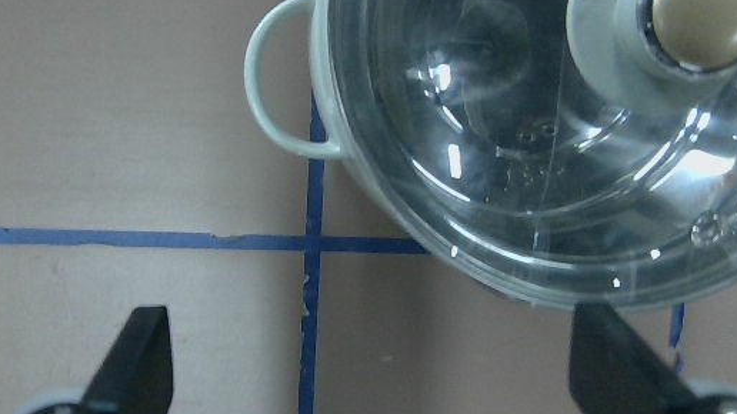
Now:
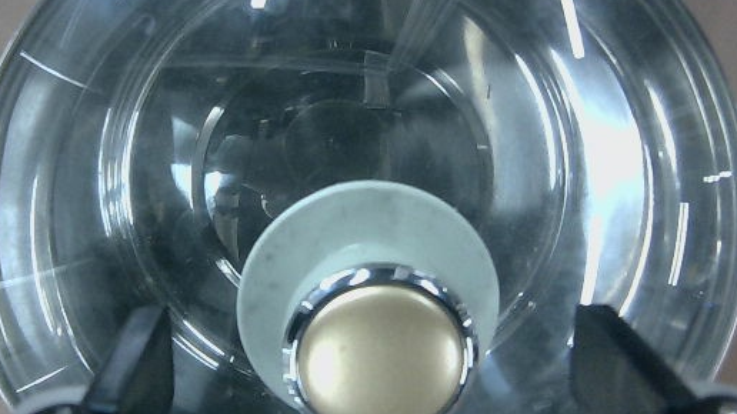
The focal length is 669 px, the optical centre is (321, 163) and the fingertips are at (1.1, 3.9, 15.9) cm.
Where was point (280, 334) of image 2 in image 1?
[609, 27]
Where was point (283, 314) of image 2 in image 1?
[607, 16]
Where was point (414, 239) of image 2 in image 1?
out of view
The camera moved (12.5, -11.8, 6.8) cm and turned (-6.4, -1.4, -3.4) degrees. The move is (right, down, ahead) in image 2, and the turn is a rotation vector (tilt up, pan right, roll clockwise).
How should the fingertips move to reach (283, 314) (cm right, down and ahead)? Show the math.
Same point in image 1: (607, 16)
Lens distortion: small
Without the rotation = (607, 16) rotated by (6.4, 1.4, 3.4) degrees = (647, -48)
Disparity in x = 647 - 283 = 364 px
Pixels from centre = 647 - 321 = 326 px
Depth = (focal length * move right - pixels from centre * move ahead) / disparity = (669 * 12.5 - 326 * 6.8) / 364 = (8362.5 - 2216.8) / 364 = 6145.7 / 364 = 16.9 cm
Right of the camera = (x - centre x) * depth / focal length = (283 - 321) * 16.9 / 669 = -1.0 cm
Down from the camera = (y - centre y) * depth / focal length = (314 - 163) * 16.9 / 669 = 3.8 cm
Offset = (right, down, depth) - fingertips = (-1.0, 3.8, 16.9) - (1.1, 3.9, 15.9) = (-2.1, -0.1, 1.0) cm
Would closing now pinch that exact spot? maybe
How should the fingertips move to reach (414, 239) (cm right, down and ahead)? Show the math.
Same point in image 1: out of view, so can't triangulate
Depth by eye ~ 16.1 cm
Right of the camera = (x - centre x) * depth / focal length = (414 - 321) * 16.1 / 669 = 2.2 cm
Down from the camera = (y - centre y) * depth / focal length = (239 - 163) * 16.1 / 669 = 1.8 cm
Offset = (right, down, depth) - fingertips = (2.2, 1.8, 16.1) - (1.1, 3.9, 15.9) = (1.1, -2.1, 0.2) cm
Would closing now pinch that exact spot? no
